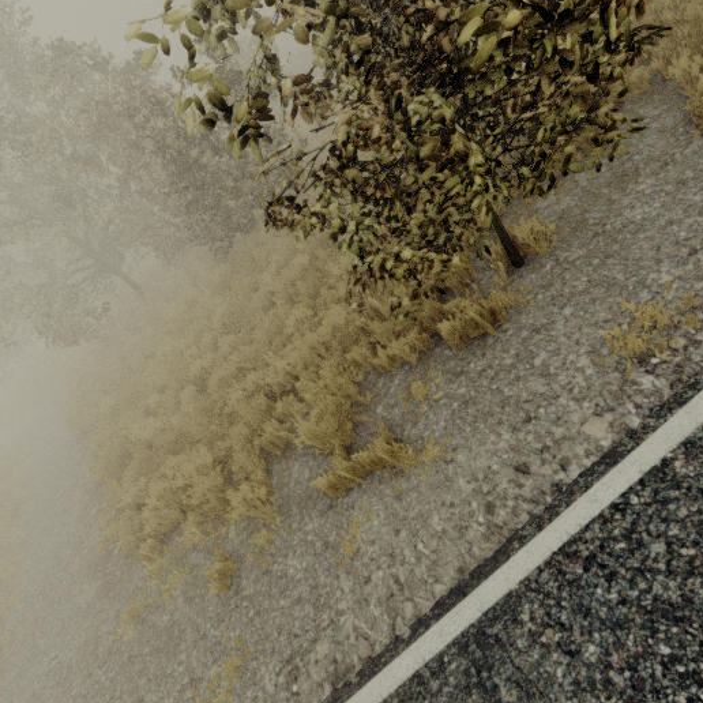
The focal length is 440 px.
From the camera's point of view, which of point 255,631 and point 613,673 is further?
point 255,631

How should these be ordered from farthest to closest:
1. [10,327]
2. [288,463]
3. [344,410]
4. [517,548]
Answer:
[10,327] > [288,463] > [344,410] > [517,548]

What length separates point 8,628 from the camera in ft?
27.3

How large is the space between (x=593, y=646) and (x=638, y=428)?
1.49 meters

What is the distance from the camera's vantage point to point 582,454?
127 inches

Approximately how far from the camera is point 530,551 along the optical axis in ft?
9.52

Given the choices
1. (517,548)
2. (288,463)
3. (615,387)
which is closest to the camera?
(517,548)

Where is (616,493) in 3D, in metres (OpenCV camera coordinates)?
(1.75, 0.95, 2.79)

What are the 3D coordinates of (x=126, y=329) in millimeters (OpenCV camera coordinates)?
(-8012, -741, 15777)

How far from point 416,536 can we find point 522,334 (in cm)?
223

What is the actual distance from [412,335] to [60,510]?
10355mm

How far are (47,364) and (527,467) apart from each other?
28.1m

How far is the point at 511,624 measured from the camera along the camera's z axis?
2.68 meters

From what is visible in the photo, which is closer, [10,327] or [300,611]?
[300,611]

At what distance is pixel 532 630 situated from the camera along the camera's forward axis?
2584mm

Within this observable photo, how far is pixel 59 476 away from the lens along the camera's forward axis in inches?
484

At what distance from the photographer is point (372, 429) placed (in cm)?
492

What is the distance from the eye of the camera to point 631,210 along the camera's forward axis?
449cm

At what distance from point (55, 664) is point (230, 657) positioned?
13.3ft

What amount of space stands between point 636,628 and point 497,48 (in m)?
3.03

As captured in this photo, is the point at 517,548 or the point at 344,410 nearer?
the point at 517,548

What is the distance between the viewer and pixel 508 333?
4513mm

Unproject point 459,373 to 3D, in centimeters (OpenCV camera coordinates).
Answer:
(115, 25, 460)
